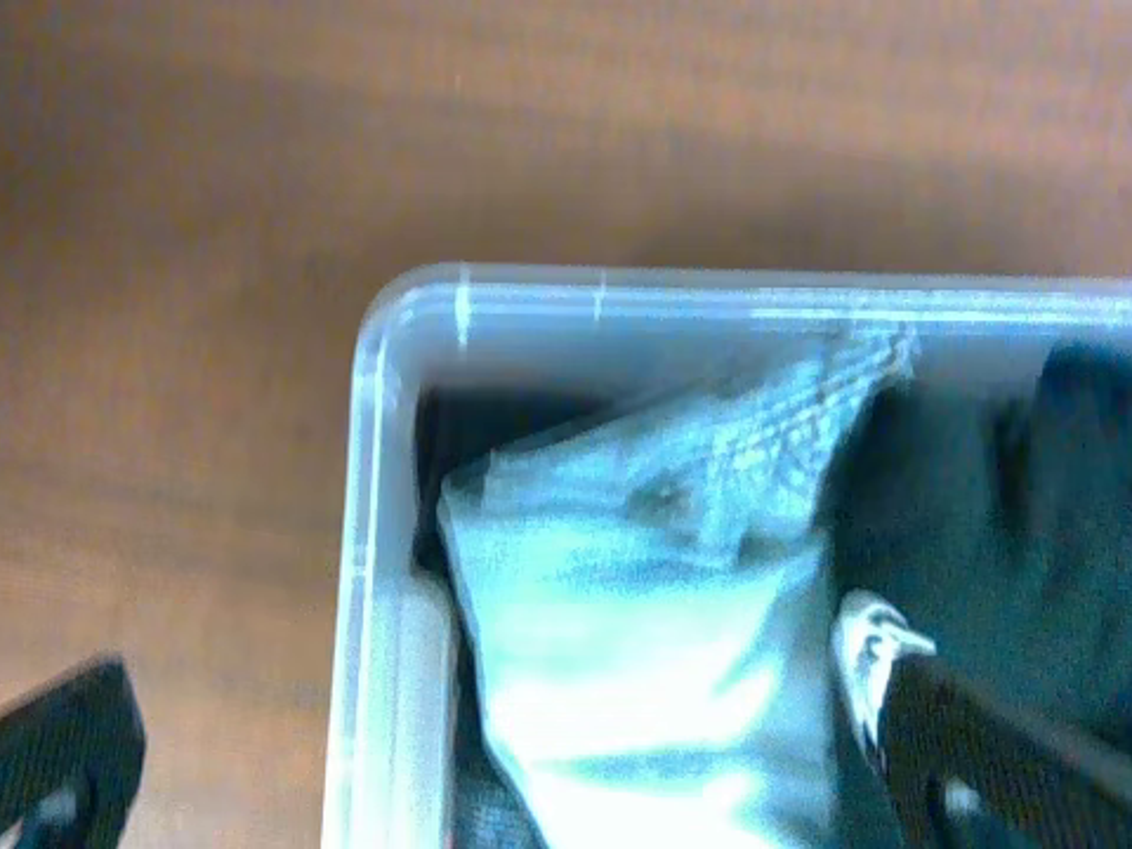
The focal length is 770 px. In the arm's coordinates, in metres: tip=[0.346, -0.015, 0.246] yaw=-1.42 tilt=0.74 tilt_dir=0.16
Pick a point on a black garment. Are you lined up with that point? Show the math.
Black garment: pixel (1041, 520)
Going straight down, the gripper lands at: (513, 670)
Error right in the image ≈ 0.144 m
Error up in the image ≈ 0.041 m
Image right, in the arm's axes = (cos(yaw), sin(yaw)) = (cos(-1.42), sin(-1.42)) = (0.150, -0.989)
Image up, in the arm's axes = (-sin(yaw), cos(yaw)) = (0.989, 0.150)
Move = error right × image right + error up × image up = 0.144 × (0.150, -0.989) + 0.041 × (0.989, 0.150) = (0.062, -0.136) m
Target = tip + move = (0.346, -0.015) + (0.062, -0.136) = (0.408, -0.151) m
Distance to move = √(0.062² + (-0.136)²) = 0.149 m
Lined up (within 0.02 m)? 0.149 ≥ 0.02, so no
